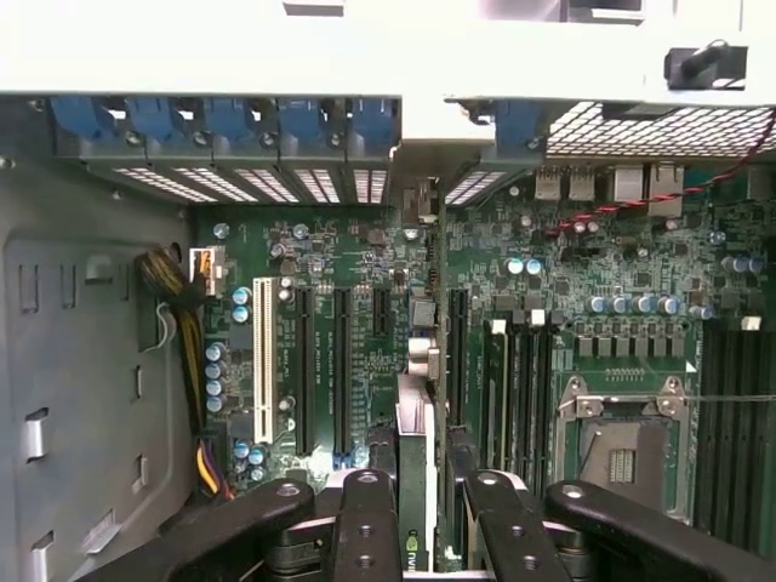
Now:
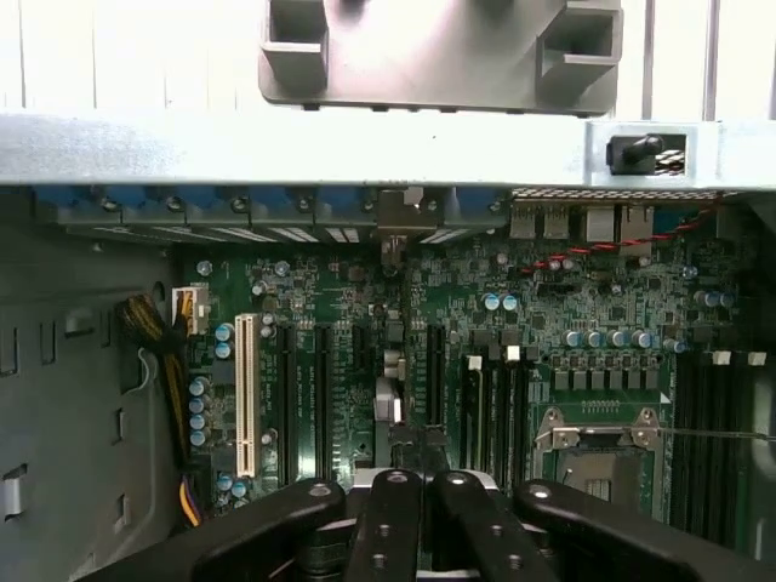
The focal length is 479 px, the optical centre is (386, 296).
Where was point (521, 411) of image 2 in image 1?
[545, 379]
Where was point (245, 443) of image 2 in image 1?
[263, 408]
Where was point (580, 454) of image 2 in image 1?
[603, 423]
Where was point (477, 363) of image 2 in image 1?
[500, 326]
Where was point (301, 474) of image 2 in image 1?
[319, 443]
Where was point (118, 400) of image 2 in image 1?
[136, 357]
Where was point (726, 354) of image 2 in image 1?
[756, 319]
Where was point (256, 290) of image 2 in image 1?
[274, 252]
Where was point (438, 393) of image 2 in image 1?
[460, 359]
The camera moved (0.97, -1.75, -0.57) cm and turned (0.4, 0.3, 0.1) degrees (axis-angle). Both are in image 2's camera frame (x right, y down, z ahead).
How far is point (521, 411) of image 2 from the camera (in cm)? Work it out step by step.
In image 1: (545, 379)
Lens distortion: small
Corrected for the turn = (545, 379) rotated by (-0.4, -0.3, -0.1) degrees = (543, 382)
Parallax in y = 382 - 411 = -29 px
Pixels from centre = 382 - 296 = 86 px
Depth = (focal length * move down - pixels from centre * move ahead) / parallax = (479 * (-1.75) - 86 * (-0.57)) / (-29) = (-838.25 - (-49.02)) / (-29) = -789.23 / (-29) = 27.2 cm
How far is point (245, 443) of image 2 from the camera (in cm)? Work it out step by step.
In image 1: (263, 408)
Lens distortion: small
Corrected for the turn = (263, 408) rotated by (-0.4, -0.3, -0.1) degrees = (260, 412)
Parallax in y = 412 - 443 = -31 px
Pixels from centre = 412 - 296 = 116 px
Depth = (focal length * move down - pixels from centre * move ahead) / parallax = (479 * (-1.75) - 116 * (-0.57)) / (-31) = (-838.25 - (-66.12)) / (-31) = -772.13 / (-31) = 24.9 cm
